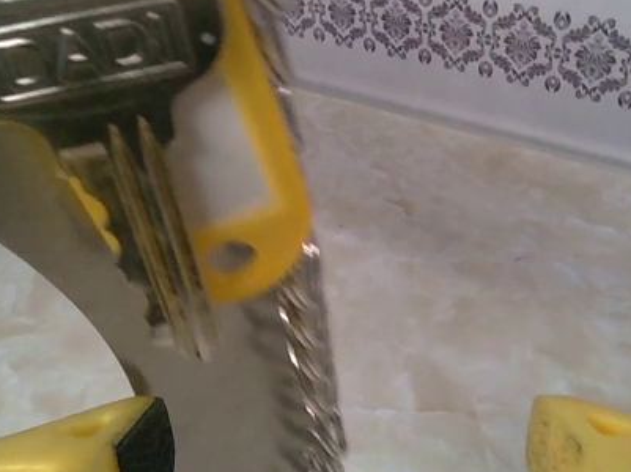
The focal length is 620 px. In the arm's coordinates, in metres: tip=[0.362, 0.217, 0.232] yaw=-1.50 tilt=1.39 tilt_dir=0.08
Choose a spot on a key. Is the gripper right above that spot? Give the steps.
Key: pixel (79, 52)
Where the gripper would land: below the image
Gap right in the image ~ -0.026 m
Gap up in the image ~ 0.011 m
Image right, in the arm's axes = (cos(yaw), sin(yaw)) = (cos(-1.50), sin(-1.50)) = (0.071, -0.997)
Image up, in the arm's axes = (-sin(yaw), cos(yaw)) = (0.997, 0.071)
Move = gap right * image right + gap up * image up = -0.026 * (0.071, -0.997) + 0.011 * (0.997, 0.071) = (0.009, 0.027) m
Target = tip + move = (0.362, 0.217) + (0.009, 0.027) = (0.371, 0.244) m
Distance to move = sqrt(0.009**2 + 0.027**2) = 0.028 m
Lined up (within 0.02 m)? 0.028 >= 0.02, so no
